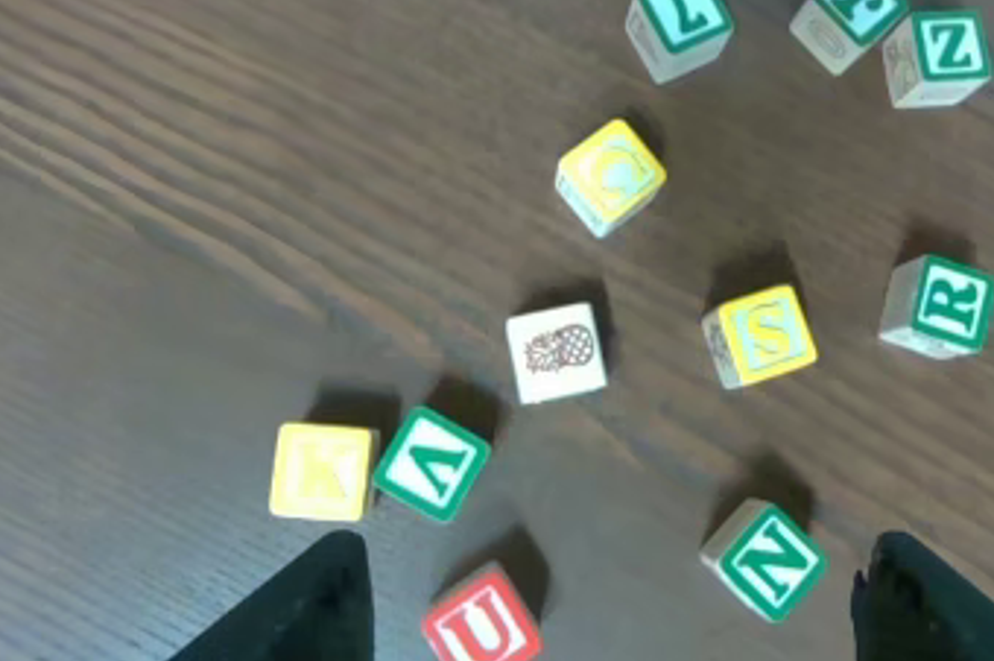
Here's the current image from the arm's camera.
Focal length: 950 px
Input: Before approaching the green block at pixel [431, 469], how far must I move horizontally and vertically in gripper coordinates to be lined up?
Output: Left: 6.0 centimetres / down: 13.5 centimetres.
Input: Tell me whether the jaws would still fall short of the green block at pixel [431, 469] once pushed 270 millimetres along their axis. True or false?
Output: False.
